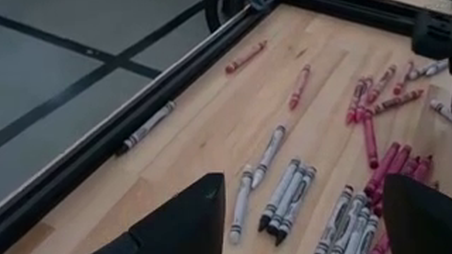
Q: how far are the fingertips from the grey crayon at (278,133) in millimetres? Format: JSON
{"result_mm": 343}

